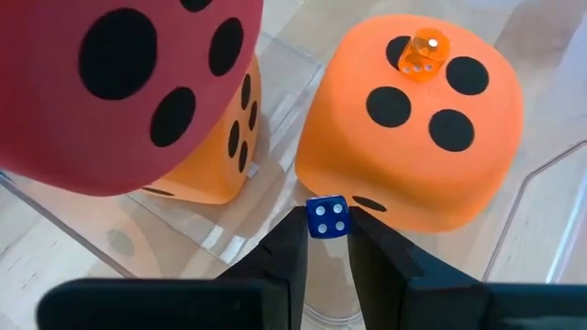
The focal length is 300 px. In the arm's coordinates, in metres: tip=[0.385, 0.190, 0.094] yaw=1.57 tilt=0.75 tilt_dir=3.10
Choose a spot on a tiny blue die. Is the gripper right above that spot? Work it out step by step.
Tiny blue die: at (327, 218)
Where the gripper would land: (323, 219)
Error right in the image ≈ 0.001 m
Error up in the image ≈ -0.001 m
Image right, in the arm's axes = (cos(yaw), sin(yaw)) = (cos(1.57), sin(1.57)) = (0.001, 1.000)
Image up, in the arm's axes = (-sin(yaw), cos(yaw)) = (-1.000, 0.001)
Move = error right × image right + error up × image up = 0.001 × (0.001, 1.000) + (-0.001) × (-1.000, 0.001) = (0.001, 0.001) m
New position = tip + move = (0.385, 0.190) + (0.001, 0.001) = (0.386, 0.191) m
Distance to move = √(0.001² + 0.001²) = 0.001 m
Lined up (within 0.02 m)? 0.001 < 0.02, so yes
